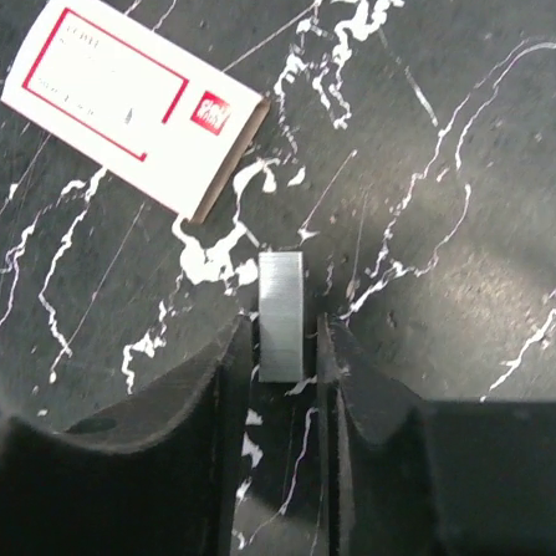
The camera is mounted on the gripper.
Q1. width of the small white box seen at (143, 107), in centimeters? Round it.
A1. 4 centimeters

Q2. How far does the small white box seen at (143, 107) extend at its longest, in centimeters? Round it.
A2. 7 centimeters

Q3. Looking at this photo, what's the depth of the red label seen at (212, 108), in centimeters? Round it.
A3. 15 centimeters

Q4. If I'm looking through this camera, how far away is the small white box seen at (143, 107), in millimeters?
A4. 148 millimeters

